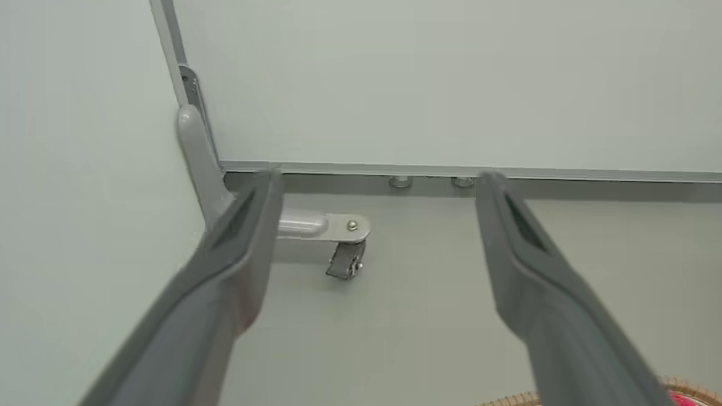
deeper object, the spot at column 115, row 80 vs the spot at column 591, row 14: The spot at column 591, row 14
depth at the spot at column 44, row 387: 34 centimetres
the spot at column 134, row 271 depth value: 46 centimetres
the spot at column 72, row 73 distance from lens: 34 centimetres
